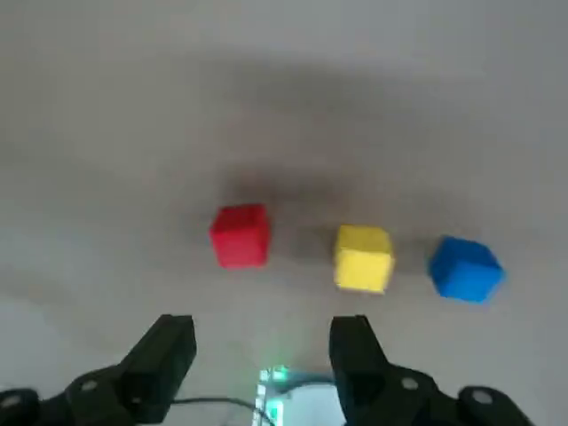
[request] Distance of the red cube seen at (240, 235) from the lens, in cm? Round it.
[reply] Measured from the camera, the red cube seen at (240, 235) is 34 cm away.
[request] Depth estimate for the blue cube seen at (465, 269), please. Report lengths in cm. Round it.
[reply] Measured from the camera, the blue cube seen at (465, 269) is 34 cm away.
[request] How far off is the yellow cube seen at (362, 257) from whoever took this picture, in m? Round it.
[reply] Measured from the camera, the yellow cube seen at (362, 257) is 0.34 m away.
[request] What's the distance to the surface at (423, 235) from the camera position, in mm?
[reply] From the lens, the surface at (423, 235) is about 385 mm away.
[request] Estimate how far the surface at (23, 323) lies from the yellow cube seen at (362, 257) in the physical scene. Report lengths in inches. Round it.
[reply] From the yellow cube seen at (362, 257) to the surface at (23, 323) it is 21 in.
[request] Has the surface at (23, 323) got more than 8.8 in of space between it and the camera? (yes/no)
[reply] yes
